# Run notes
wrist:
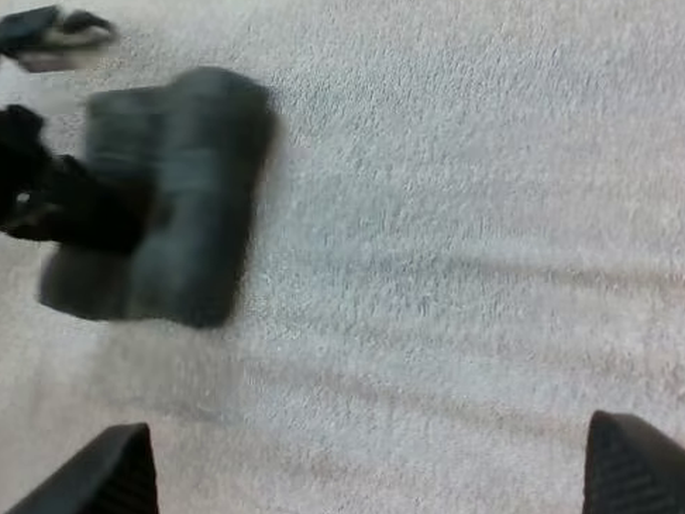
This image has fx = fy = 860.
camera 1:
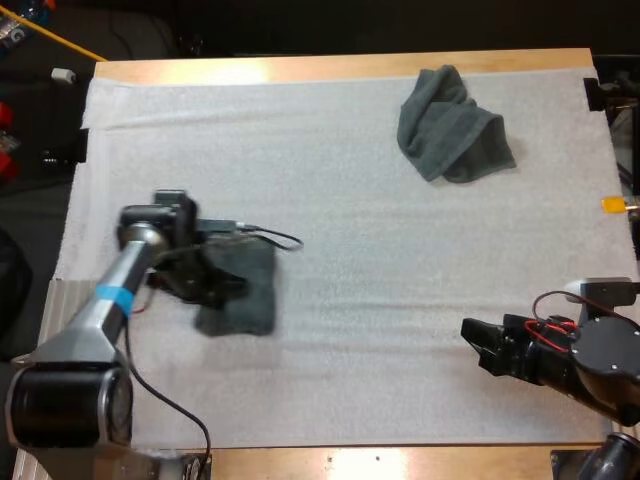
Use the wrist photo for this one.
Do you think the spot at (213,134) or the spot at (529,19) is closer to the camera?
The spot at (529,19).
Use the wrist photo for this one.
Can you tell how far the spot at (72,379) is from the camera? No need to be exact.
0.55 m.
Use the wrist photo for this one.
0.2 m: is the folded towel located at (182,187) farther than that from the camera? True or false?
True.
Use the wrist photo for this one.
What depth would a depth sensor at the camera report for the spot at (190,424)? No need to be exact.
0.46 m.
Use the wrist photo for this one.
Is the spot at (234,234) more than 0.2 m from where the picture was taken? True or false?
True.
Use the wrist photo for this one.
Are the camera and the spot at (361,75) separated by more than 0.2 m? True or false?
True.
